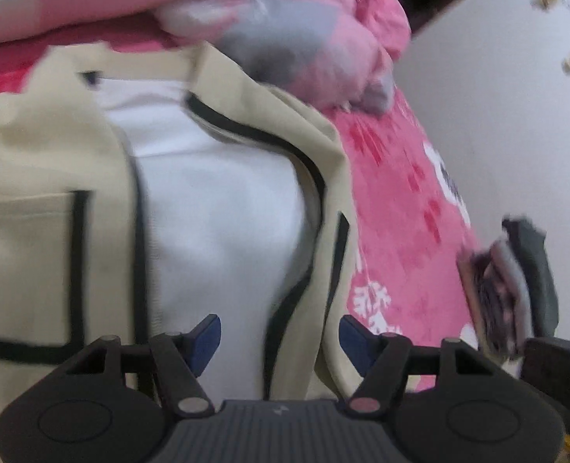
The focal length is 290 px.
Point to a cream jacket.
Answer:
(31, 150)

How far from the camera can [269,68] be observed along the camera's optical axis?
36.4 centimetres

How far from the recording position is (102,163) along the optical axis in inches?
7.09

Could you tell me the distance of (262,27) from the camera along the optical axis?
317 millimetres

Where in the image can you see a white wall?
(510, 103)

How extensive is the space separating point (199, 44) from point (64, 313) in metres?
0.359

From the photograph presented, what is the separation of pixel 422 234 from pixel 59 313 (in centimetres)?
50.1

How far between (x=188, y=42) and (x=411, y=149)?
503mm

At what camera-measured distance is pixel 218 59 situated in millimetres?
304

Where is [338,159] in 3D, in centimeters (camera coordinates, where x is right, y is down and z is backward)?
(5.7, -7.6, -30.3)

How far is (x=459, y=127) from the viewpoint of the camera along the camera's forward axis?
133.8cm

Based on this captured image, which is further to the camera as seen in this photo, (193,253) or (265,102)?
(265,102)

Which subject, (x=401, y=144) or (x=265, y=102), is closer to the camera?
(x=265, y=102)

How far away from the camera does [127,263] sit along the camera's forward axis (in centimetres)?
17.6

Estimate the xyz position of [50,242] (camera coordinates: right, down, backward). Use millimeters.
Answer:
(-149, 4, -145)

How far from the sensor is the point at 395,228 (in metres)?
0.426

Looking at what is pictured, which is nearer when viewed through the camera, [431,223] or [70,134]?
[70,134]

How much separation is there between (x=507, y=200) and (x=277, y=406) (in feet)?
5.066

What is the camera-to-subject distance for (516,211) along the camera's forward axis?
3.584 feet
